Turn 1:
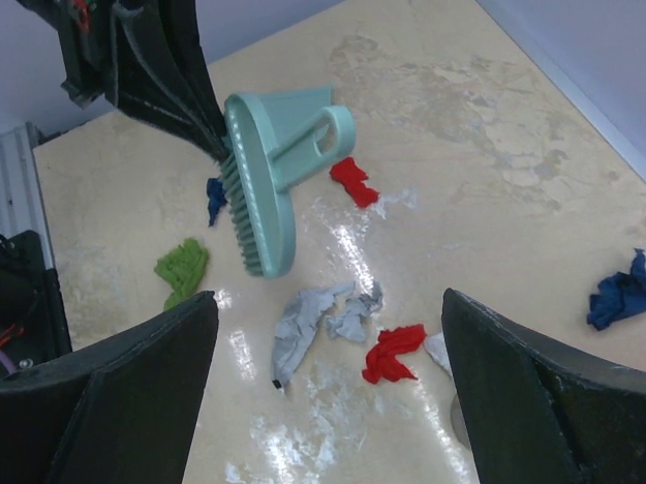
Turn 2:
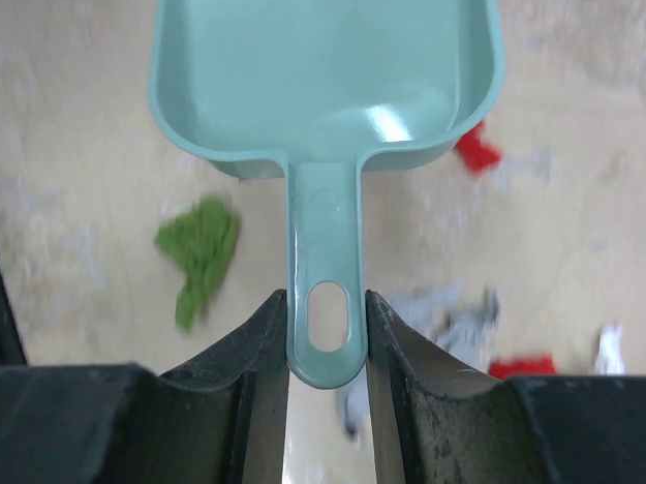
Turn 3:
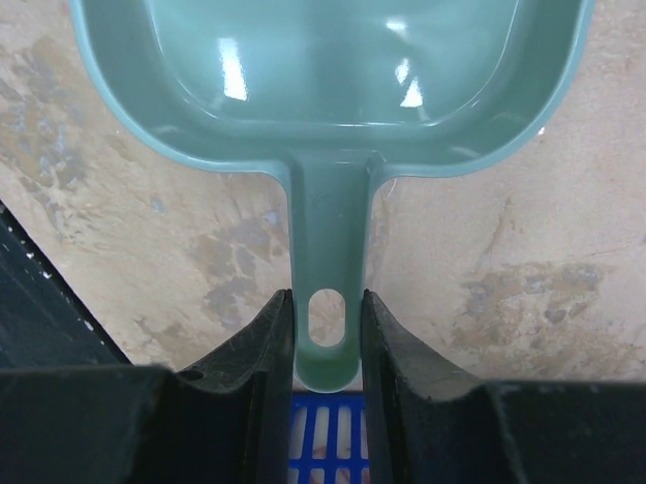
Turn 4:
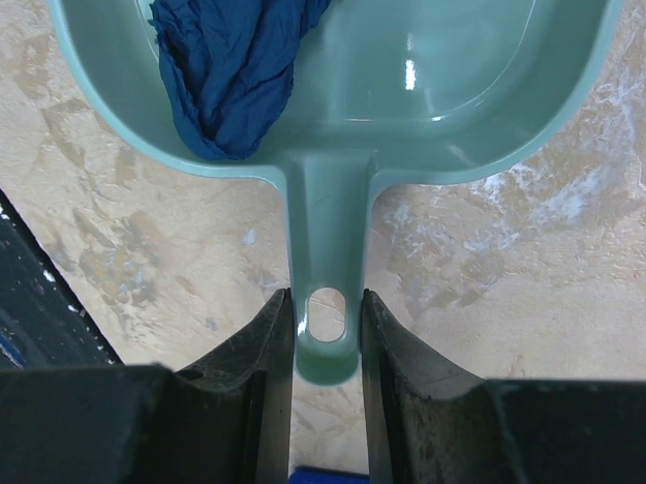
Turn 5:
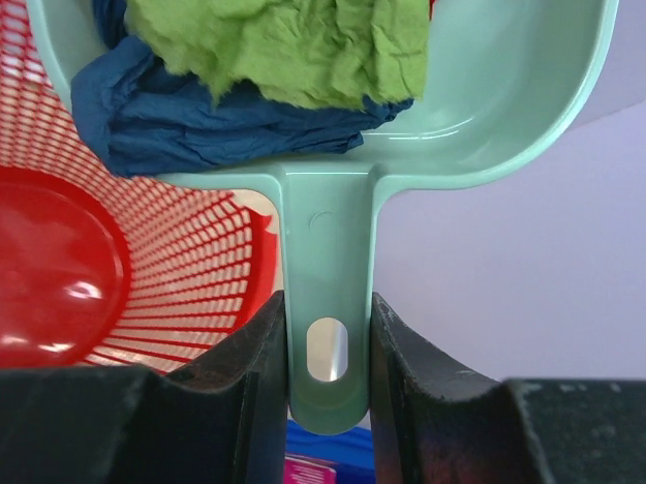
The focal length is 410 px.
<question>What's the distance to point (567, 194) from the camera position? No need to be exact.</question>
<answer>41 cm</answer>
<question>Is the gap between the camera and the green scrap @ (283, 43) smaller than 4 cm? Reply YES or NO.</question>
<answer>NO</answer>
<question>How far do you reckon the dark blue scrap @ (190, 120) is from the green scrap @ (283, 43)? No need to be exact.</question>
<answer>3 cm</answer>
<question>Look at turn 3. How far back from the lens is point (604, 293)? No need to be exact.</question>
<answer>23 cm</answer>
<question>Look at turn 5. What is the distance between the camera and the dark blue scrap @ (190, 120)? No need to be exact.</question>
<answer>10 cm</answer>
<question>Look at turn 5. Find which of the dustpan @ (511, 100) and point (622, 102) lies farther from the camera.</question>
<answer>Point (622, 102)</answer>
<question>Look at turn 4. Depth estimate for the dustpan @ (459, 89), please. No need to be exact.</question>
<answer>13 cm</answer>
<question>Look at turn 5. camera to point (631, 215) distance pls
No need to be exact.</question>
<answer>36 cm</answer>
